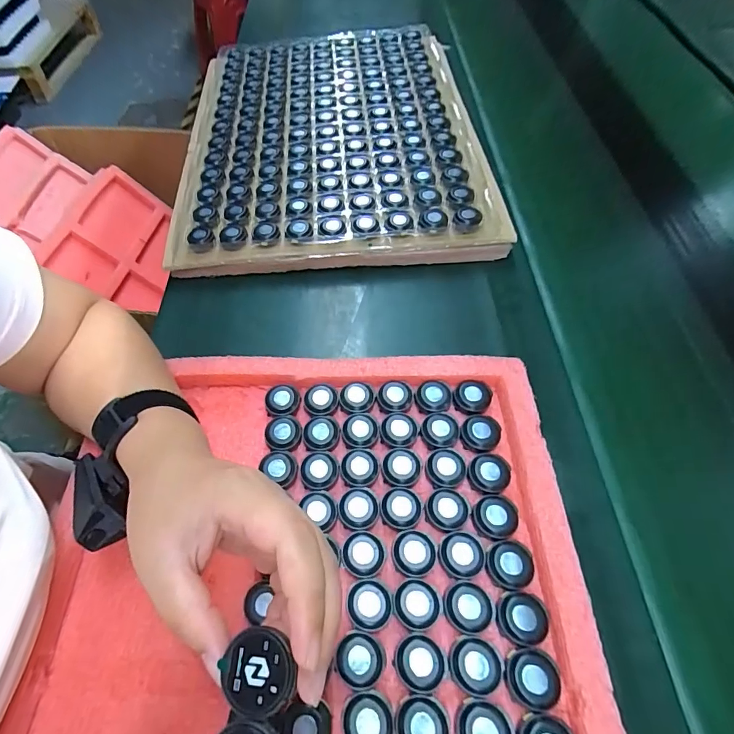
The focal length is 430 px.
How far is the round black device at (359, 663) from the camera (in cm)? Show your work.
Edge pixels: (358, 632), (358, 688)
True span: about 3.5 cm
Span in pixels = 688 - 632 = 56 px
Depth = focal length * true span / span in pixels = 430 * 3.5 / 56 = 26.9 cm
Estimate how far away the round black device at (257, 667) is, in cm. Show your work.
Edge pixels: (258, 625), (258, 720)
True span: about 3.7 cm
Span in pixels = 720 - 625 = 95 px
Depth = focal length * true span / span in pixels = 430 * 3.7 / 95 = 16.7 cm
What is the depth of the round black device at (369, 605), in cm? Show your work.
Edge pixels: (369, 580), (369, 630)
True span: about 3.3 cm
Span in pixels = 630 - 580 = 50 px
Depth = focal length * true span / span in pixels = 430 * 3.3 / 50 = 28.4 cm
